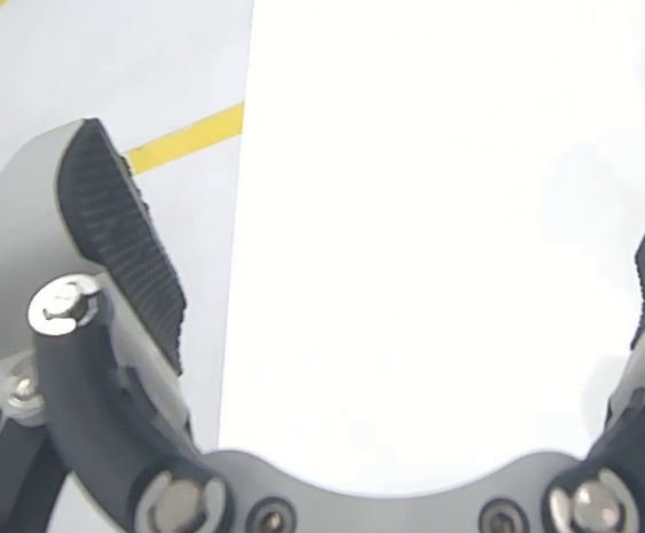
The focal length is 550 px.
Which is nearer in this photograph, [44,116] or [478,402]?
[478,402]

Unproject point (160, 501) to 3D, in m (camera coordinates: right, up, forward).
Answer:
(-0.018, -0.026, 0.071)

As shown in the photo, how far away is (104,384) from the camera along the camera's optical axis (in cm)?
8.3

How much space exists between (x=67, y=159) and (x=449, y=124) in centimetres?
31.8

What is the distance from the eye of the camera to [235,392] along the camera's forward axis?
43.5 centimetres

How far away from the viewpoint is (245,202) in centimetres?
47.5

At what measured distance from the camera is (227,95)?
1484 mm

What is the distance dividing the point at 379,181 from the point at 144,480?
0.343m

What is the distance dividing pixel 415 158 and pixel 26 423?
0.332 metres

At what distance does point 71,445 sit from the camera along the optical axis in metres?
0.081

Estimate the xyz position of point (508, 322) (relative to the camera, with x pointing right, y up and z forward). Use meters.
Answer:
(0.110, -0.034, 0.328)

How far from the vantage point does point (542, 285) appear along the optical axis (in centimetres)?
31.9

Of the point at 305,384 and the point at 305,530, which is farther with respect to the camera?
the point at 305,384

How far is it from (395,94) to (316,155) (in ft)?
0.268

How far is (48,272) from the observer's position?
0.317 feet

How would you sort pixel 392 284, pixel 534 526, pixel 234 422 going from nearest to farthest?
pixel 534 526 → pixel 392 284 → pixel 234 422

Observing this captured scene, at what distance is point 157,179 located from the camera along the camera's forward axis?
156.3cm

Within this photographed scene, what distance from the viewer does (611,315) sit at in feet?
0.965

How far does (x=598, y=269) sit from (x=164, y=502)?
0.290 metres

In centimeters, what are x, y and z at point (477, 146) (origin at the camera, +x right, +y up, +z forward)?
(10.6, 8.0, 36.1)

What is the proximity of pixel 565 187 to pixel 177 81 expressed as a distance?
1.531m

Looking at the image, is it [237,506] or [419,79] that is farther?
[419,79]

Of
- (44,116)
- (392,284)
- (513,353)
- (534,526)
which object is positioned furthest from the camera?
(44,116)
